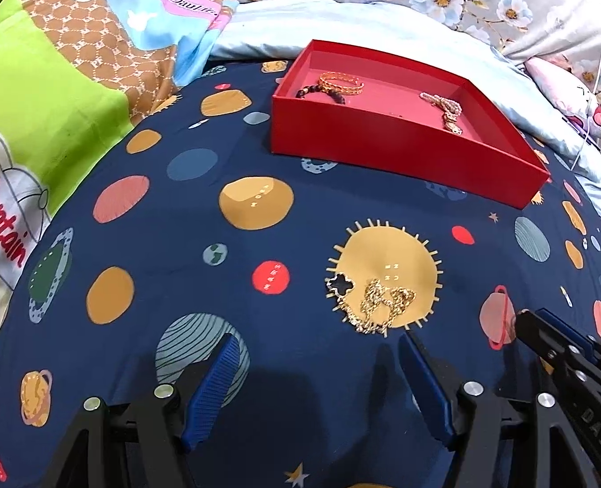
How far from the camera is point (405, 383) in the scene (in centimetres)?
11.4

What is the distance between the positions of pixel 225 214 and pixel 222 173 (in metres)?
0.041

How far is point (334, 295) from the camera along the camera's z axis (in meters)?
0.141

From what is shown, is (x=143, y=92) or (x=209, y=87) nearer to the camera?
(x=143, y=92)

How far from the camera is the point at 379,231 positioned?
164mm

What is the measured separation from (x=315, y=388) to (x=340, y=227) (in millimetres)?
95

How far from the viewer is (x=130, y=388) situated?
0.101 meters

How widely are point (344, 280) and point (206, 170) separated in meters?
0.129

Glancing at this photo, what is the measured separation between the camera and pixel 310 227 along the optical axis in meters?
0.165

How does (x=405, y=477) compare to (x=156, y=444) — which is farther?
(x=405, y=477)

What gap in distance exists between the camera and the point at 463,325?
0.134m

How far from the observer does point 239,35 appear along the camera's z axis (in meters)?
0.347

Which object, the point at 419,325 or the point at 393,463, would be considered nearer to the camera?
the point at 393,463

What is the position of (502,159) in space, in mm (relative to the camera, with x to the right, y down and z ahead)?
(156, -70, 164)

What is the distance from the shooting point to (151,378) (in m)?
0.106

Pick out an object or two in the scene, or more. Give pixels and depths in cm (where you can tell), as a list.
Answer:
- gold bangle (339, 82)
- black clover charm (341, 284): 14.4 cm
- red tray (387, 144): 18.2 cm
- cartoon monkey quilt (50, 106)

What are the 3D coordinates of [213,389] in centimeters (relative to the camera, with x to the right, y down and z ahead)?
(-3.2, 5.1, 8.4)

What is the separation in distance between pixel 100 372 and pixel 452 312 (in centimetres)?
19.9
